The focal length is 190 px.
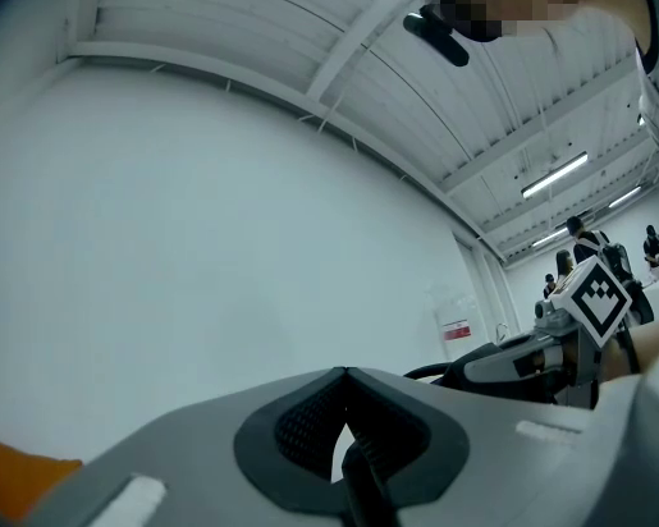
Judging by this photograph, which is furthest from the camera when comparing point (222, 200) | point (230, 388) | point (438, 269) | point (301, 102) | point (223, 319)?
point (438, 269)

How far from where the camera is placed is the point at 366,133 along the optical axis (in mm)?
1364

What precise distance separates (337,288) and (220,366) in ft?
1.621

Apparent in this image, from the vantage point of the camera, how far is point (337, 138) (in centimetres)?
146.0

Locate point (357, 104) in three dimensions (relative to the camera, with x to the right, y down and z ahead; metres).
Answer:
(0.201, -1.257, 1.289)

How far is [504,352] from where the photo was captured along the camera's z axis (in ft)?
0.471

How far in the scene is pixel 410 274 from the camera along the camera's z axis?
1132 mm

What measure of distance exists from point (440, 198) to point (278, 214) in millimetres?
2097

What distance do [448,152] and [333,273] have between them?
194.3 centimetres

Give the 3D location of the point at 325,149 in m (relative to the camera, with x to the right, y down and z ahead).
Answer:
(-0.034, -0.804, 1.265)

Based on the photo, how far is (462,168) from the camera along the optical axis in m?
1.842

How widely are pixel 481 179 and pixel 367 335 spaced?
8.518 ft

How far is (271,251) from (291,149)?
2.361 ft

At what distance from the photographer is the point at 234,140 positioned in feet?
2.741

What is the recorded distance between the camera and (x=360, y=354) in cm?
68.3

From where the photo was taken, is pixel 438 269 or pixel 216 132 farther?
pixel 438 269

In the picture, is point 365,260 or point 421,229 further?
point 421,229

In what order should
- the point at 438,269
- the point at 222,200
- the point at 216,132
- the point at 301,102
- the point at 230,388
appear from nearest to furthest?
the point at 230,388 < the point at 222,200 < the point at 216,132 < the point at 301,102 < the point at 438,269

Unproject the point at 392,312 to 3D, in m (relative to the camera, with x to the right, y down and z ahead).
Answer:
(0.303, 0.238, 0.886)

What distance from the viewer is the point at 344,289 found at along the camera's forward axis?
2.596 feet

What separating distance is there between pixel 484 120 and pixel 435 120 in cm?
53.7

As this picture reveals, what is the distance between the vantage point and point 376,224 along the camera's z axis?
1.164 meters

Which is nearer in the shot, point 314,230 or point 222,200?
point 222,200
